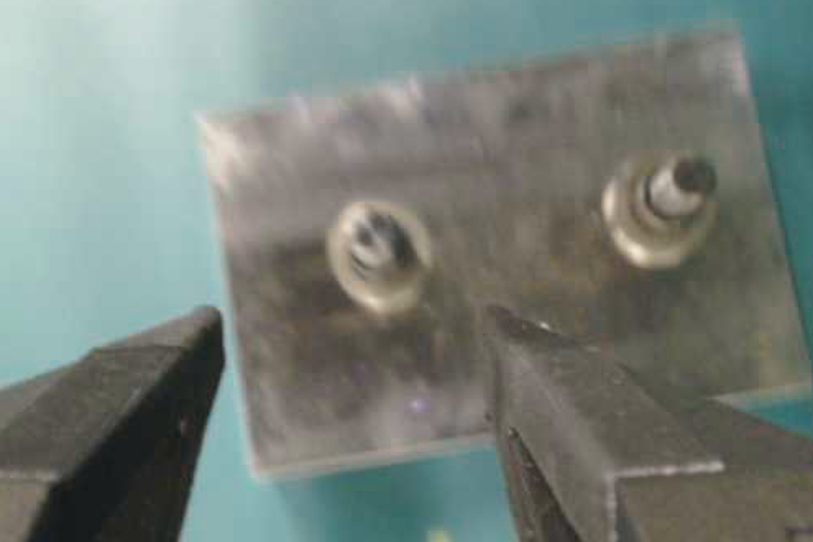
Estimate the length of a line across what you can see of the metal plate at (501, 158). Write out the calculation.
True size ~ 14.7 cm
Edge pixels: (232, 295), (773, 208)
Size in the image = sqrt((773 - 232)**2 + (295 - 208)**2) = 548 px
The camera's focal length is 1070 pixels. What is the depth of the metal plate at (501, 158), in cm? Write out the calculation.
Distance from the camera = focal length * true size / size in the image = 1070 * 14.7 / 548 = 28.7 cm
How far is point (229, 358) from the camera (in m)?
0.309
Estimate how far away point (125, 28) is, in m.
0.332
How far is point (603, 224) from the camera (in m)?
0.286
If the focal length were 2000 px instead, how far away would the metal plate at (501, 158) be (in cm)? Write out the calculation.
Distance from the camera = focal length * true size / size in the image = 2000 * 14.7 / 548 = 53.6 cm
